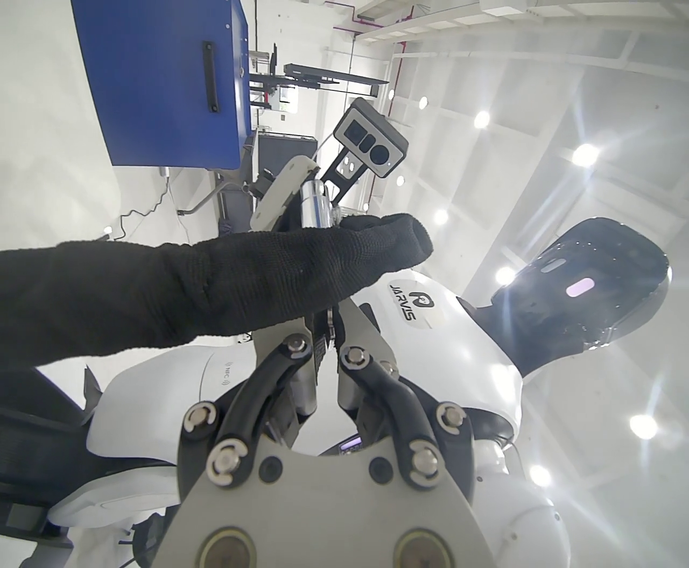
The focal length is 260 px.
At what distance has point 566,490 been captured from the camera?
2805 mm

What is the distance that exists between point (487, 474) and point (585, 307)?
0.864 ft

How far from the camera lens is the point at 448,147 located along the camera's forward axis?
16.339 ft

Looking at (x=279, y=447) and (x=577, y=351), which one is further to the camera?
(x=577, y=351)

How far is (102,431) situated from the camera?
359mm

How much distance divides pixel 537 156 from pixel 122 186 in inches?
194.92

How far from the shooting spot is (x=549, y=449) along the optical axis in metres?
3.121

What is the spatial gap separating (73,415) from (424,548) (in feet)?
3.026

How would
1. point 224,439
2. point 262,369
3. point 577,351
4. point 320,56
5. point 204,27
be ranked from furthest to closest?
point 320,56
point 204,27
point 577,351
point 262,369
point 224,439

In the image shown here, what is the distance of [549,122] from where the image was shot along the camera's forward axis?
3384 mm

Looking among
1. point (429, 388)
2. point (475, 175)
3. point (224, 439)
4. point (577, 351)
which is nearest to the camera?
point (224, 439)

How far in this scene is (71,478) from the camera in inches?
14.51

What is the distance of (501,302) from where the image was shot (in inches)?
16.15

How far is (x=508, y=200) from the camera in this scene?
13.136ft

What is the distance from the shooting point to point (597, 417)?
2.668 meters

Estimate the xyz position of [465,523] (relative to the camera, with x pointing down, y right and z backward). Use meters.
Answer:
(0.047, 0.027, -0.048)

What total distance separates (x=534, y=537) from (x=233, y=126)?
872mm

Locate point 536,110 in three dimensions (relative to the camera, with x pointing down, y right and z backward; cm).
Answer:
(-262.0, 304.8, -352.2)

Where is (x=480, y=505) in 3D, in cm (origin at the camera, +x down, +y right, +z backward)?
(20.9, 14.6, -23.2)

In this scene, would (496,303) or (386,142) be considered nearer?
(386,142)

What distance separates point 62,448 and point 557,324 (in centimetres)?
78.9

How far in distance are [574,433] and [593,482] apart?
0.535 metres

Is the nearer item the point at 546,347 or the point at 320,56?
the point at 546,347
